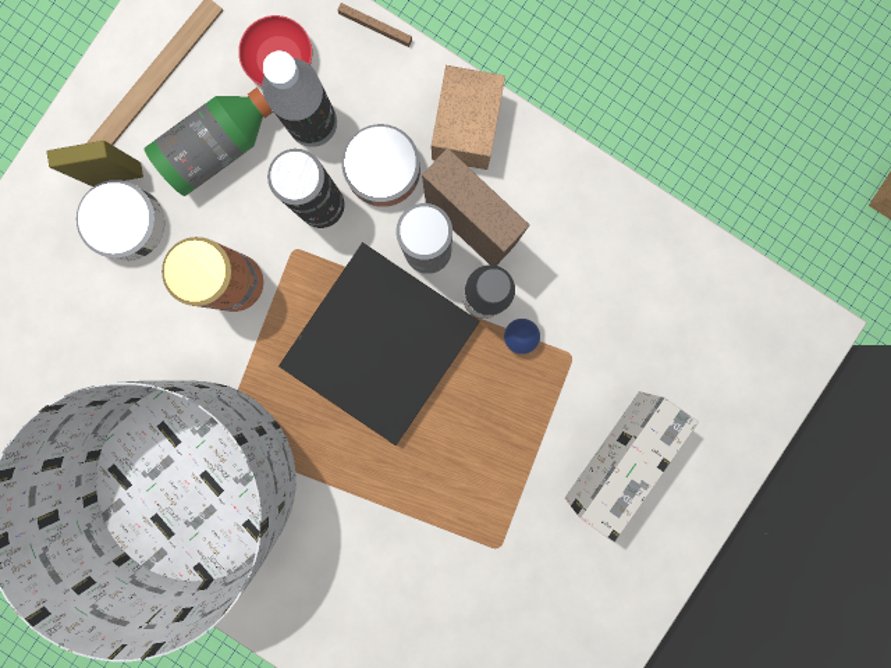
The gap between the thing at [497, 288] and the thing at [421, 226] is 32 mm.
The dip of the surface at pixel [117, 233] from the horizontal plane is 0 deg.
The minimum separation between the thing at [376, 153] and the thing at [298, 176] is 11 mm.
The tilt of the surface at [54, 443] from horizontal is 87 deg.
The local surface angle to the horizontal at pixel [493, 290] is 0 deg.
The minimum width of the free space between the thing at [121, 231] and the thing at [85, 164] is 6 mm.
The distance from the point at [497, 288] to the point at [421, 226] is 94 mm.
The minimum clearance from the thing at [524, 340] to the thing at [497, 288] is 16 mm.
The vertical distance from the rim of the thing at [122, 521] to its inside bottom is 168 mm.
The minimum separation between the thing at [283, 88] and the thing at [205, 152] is 7 mm.
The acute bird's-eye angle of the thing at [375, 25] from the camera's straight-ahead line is 63 deg.
